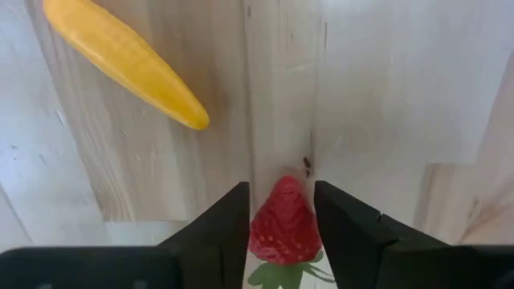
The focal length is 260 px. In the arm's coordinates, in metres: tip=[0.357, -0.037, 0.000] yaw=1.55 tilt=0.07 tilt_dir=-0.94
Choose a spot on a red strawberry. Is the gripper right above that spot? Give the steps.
Red strawberry: at (280, 223)
Spot straight below the gripper: (282, 190)
Offset right in the image: about -0.001 m
Offset up in the image: about -0.007 m
Image right, in the arm's axes = (cos(yaw), sin(yaw)) = (cos(1.55), sin(1.55)) = (0.021, 1.000)
Image up, in the arm's axes = (-sin(yaw), cos(yaw)) = (-1.000, 0.021)
Move = offset right * image right + offset up * image up = -0.001 * (0.021, 1.000) + (-0.007) * (-1.000, 0.021) = (0.007, -0.001) m
Target = tip + move = (0.357, -0.037) + (0.007, -0.001) = (0.364, -0.038) m
Distance to move = sqrt(0.007^2 + (-0.001)^2) = 0.007 m
Lined up (within 0.02 m)? 0.007 < 0.02, so yes
